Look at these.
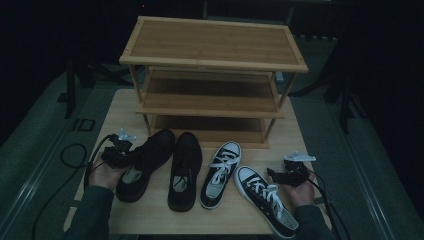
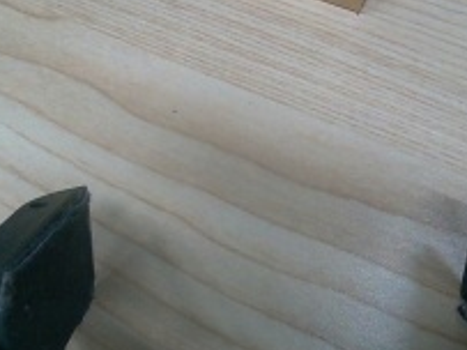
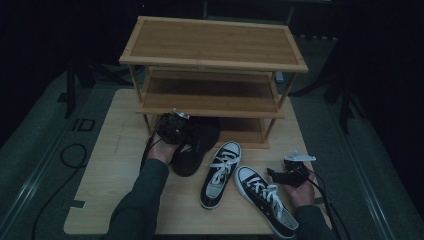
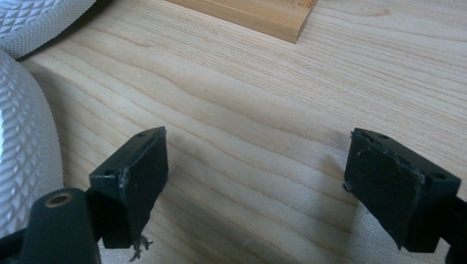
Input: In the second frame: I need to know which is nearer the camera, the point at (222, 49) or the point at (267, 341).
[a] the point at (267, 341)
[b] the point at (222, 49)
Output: [a] the point at (267, 341)
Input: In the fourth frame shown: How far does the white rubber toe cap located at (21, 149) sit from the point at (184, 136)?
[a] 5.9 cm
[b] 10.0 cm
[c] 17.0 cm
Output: [a] 5.9 cm
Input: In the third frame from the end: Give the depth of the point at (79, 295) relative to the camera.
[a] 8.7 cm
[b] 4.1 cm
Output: [a] 8.7 cm
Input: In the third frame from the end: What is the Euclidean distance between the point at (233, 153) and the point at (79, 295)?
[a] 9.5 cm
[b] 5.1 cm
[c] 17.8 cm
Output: [b] 5.1 cm
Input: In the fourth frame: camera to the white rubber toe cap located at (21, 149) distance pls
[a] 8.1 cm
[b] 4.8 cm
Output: [a] 8.1 cm
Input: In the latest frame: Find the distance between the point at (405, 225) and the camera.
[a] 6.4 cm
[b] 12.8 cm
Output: [a] 6.4 cm
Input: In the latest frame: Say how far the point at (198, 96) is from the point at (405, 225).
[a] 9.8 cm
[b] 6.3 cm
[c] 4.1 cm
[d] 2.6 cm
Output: [a] 9.8 cm
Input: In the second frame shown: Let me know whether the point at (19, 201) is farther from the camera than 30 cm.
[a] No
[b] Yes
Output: [a] No
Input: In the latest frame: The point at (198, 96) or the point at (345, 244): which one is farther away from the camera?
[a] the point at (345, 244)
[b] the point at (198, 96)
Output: [b] the point at (198, 96)
